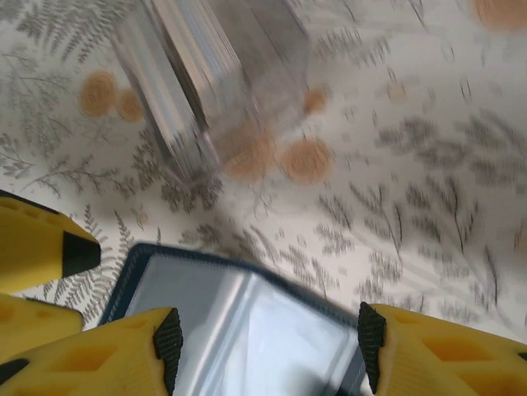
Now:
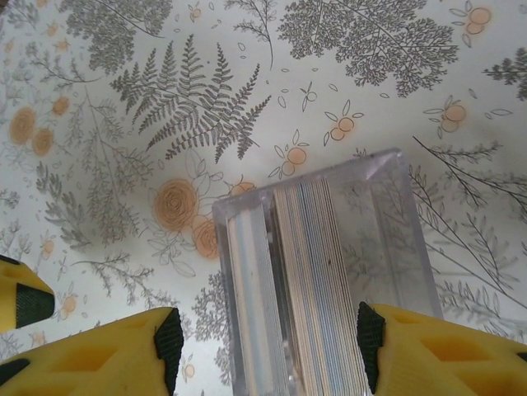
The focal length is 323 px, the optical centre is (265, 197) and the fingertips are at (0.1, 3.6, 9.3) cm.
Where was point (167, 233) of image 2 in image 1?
[96, 120]
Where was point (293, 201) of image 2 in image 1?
out of view
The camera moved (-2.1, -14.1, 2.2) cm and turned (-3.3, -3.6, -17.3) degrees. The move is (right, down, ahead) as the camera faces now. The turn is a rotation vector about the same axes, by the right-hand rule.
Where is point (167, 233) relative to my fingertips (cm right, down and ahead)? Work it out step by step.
Match in image 1: (96, 120)
Lens distortion: small
Corrected for the turn = (96, 120) rotated by (3.3, 3.6, 17.3) degrees = (150, 59)
Shift in y = 59 − 233 = -174 px
Pixels from centre = 59 − 197 = -138 px
Depth = (focal length × move down − pixels from centre × move ahead) ÷ shift = (323 × (-14.1) − (-138) × 2.2) ÷ (-174) = (-4554.3 − (-303.6)) ÷ (-174) = -4250.7 ÷ (-174) = 24.4 cm
Right of the camera = (x − centre x) × depth ÷ focal length = (167 − 265) × 24.4 ÷ 323 = -7.4 cm
Down from the camera = (y − centre y) × depth ÷ focal length = (233 − 197) × 24.4 ÷ 323 = 2.7 cm
From the fingertips = (right, down, depth) − fingertips = (-7.4, 2.7, 24.4) − (0.1, 3.6, 9.3) = (-7.5, -0.9, 15.1) cm
Between the fingers? no
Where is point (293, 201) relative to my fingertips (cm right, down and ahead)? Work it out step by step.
Match in image 1: out of view, so can't triangulate
Depth by eye ≈ 13.8 cm
Right of the camera = (x − centre x) × depth ÷ focal length = (293 − 265) × 13.8 ÷ 323 = 1.2 cm
Down from the camera = (y − centre y) × depth ÷ focal length = (201 − 197) × 13.8 ÷ 323 = 0.2 cm
From the fingertips = (right, down, depth) − fingertips = (1.2, 0.2, 13.8) − (0.1, 3.6, 9.3) = (1.1, -3.4, 4.5) cm
Between the fingers? no
